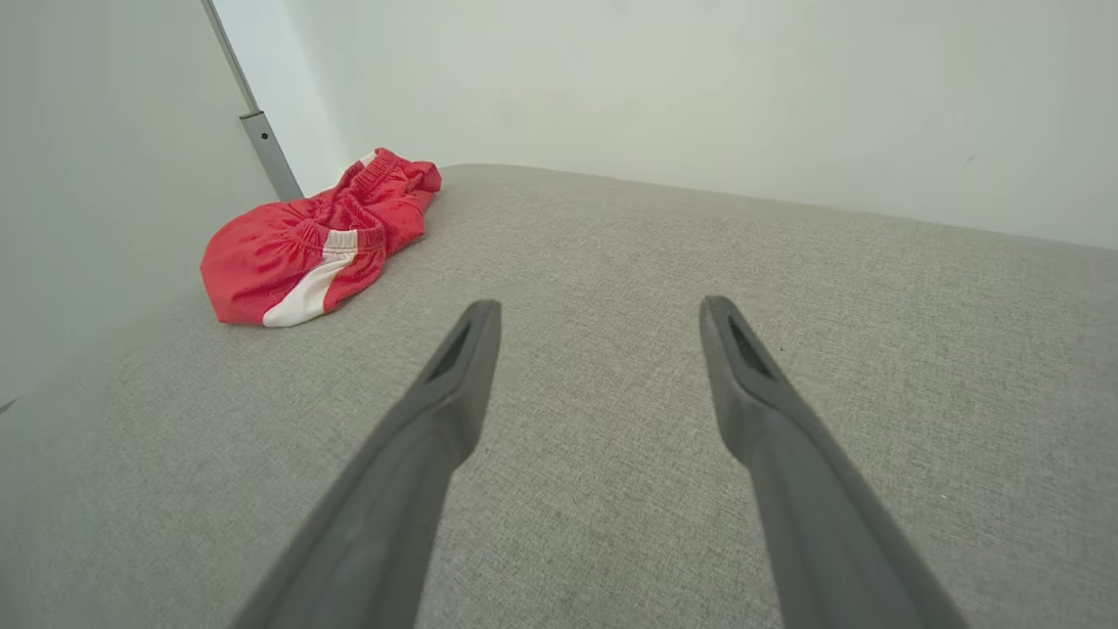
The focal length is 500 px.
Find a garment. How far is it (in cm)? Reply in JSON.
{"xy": [311, 257], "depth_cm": 33.7}
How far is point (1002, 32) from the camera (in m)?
0.408
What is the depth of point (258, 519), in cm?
22.0
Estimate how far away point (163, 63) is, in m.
0.831
